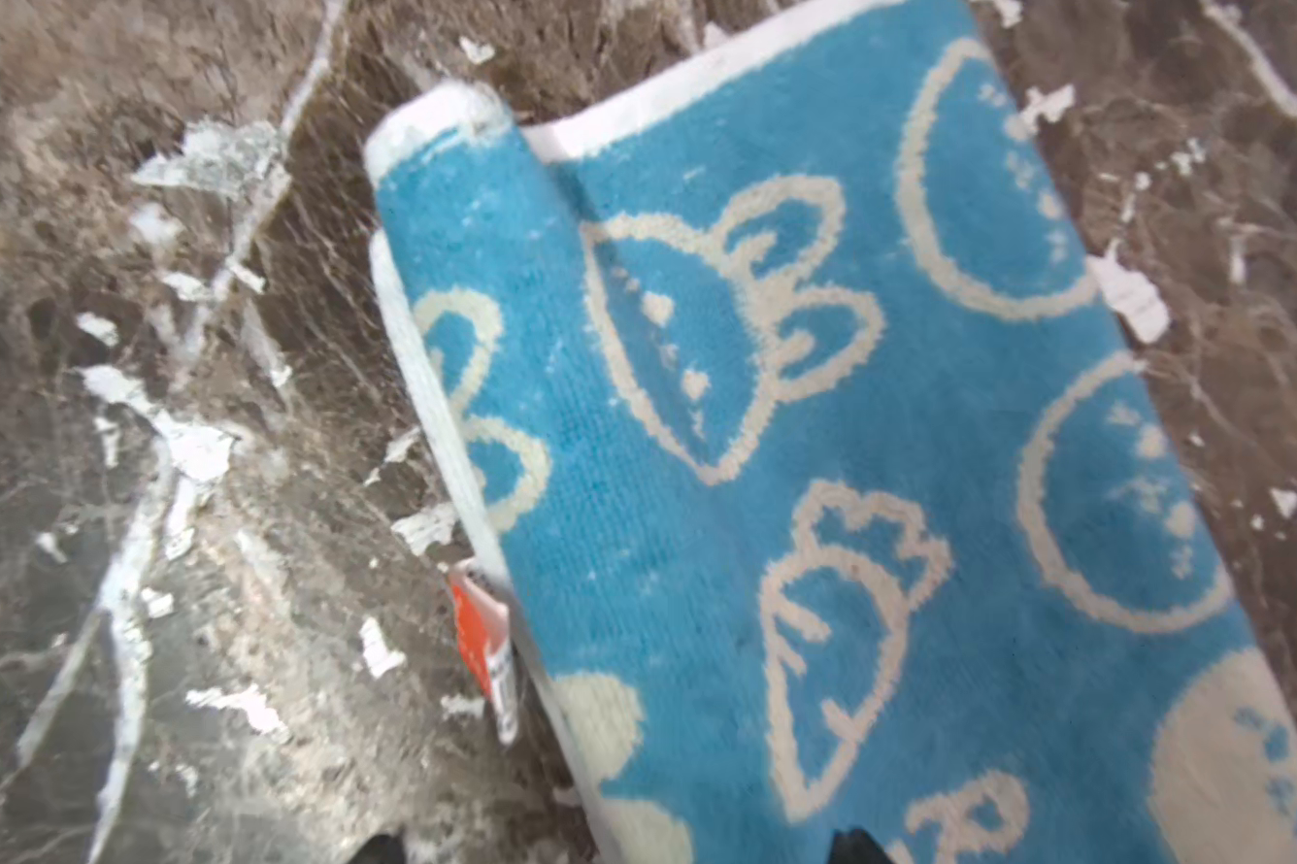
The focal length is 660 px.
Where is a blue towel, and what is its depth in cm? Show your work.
Pixel: (824, 484)
Endpoints: (563, 738), (1186, 477)
Span in the image = sqrt((1186 - 563)^2 + (738 - 477)^2) = 675 px
Real span ≈ 13.0 cm
Distance = focal length * real span / span in the image = 660 * 13.0 / 675 = 12.7 cm
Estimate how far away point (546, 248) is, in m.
0.105
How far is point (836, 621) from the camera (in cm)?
12.9
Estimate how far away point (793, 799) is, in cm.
11.0
